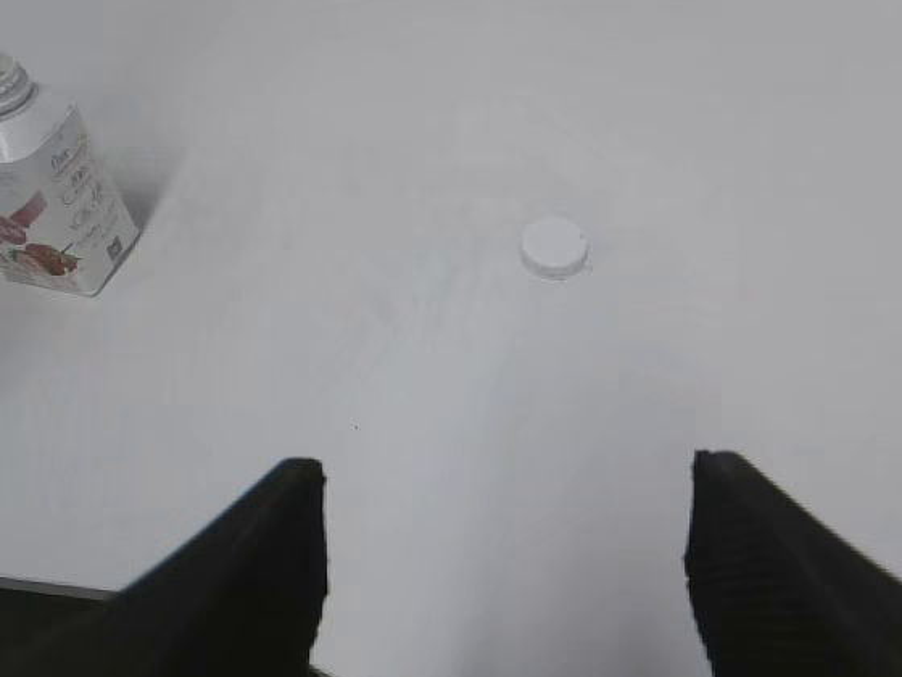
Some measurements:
* **left or right from the jaws to the bottle:** left
* **the bottle ahead of fingertips along the gripper's axis (centimeters):** 30.4
